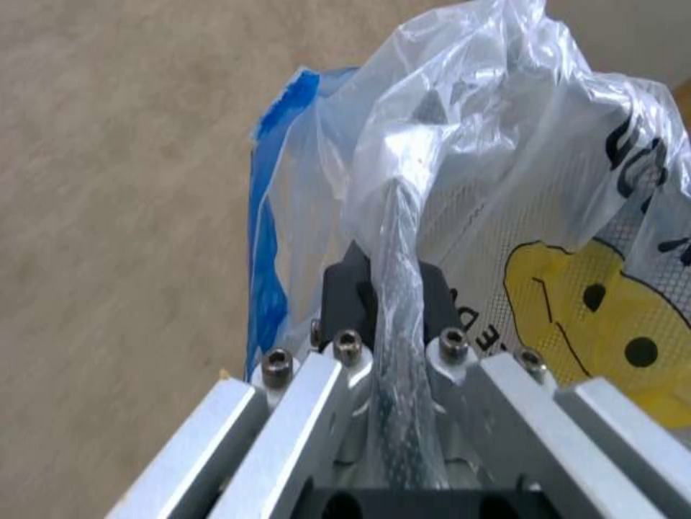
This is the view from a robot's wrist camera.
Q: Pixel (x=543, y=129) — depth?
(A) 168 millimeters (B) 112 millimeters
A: A
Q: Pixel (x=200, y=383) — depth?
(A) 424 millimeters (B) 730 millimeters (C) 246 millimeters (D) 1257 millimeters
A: A
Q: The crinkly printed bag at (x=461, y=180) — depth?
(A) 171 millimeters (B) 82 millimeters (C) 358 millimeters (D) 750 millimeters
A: A
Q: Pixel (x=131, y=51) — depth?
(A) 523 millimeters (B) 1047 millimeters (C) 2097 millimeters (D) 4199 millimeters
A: A
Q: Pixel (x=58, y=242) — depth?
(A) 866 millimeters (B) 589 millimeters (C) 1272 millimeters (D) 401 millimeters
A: D
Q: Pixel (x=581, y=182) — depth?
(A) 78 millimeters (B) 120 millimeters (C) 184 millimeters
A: C
